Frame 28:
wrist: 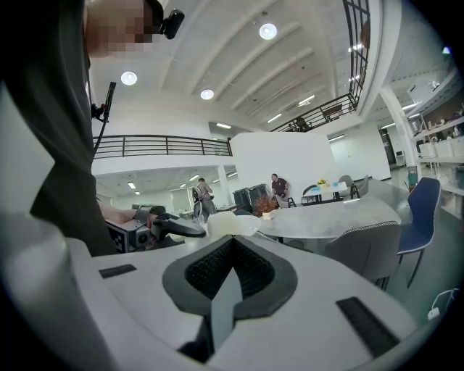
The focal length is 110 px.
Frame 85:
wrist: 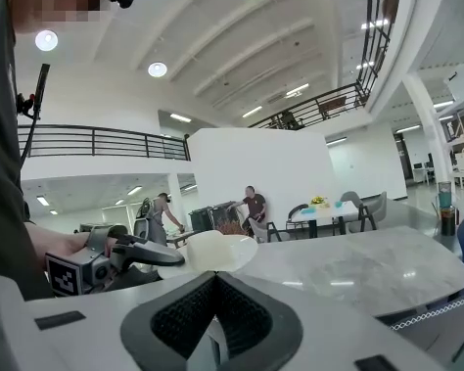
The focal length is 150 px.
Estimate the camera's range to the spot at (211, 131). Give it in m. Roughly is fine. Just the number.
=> 4.6
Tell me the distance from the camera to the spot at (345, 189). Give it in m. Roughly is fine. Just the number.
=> 4.5
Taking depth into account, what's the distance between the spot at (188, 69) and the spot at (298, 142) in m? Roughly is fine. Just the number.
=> 5.0
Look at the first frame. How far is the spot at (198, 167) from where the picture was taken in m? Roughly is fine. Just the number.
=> 4.5
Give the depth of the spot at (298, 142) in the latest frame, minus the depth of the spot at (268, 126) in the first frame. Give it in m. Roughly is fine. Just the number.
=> -4.8
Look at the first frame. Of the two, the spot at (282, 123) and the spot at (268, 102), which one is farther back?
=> spot at (282, 123)
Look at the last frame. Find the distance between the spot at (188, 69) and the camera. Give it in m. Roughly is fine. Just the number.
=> 4.9
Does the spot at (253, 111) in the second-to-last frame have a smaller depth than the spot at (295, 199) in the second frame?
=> nope
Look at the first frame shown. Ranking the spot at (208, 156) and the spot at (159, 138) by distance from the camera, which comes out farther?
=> spot at (208, 156)
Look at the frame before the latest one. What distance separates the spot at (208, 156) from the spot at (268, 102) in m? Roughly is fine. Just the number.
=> 5.3
